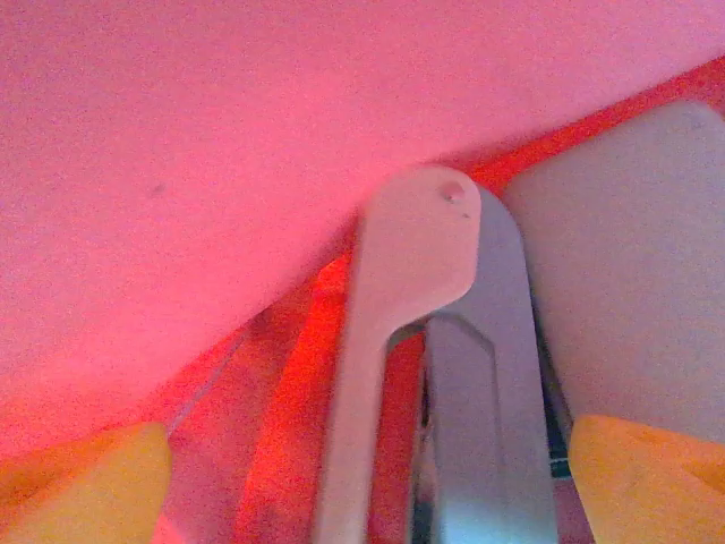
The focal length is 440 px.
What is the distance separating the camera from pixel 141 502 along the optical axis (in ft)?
0.269

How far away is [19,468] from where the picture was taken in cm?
6.8

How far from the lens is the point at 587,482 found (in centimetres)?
9.1

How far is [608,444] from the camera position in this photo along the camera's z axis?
83 millimetres

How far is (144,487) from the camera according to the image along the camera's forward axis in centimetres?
8.2

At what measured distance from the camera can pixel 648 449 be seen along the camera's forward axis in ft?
0.244

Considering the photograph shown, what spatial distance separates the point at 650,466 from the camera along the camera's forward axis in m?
0.073

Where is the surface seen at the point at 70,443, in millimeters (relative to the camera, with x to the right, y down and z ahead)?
(-50, 29, 74)

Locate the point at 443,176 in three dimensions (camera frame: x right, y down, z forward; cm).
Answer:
(2.1, -2.5, 11.6)

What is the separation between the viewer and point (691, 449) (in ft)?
0.238

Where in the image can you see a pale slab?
(622, 272)
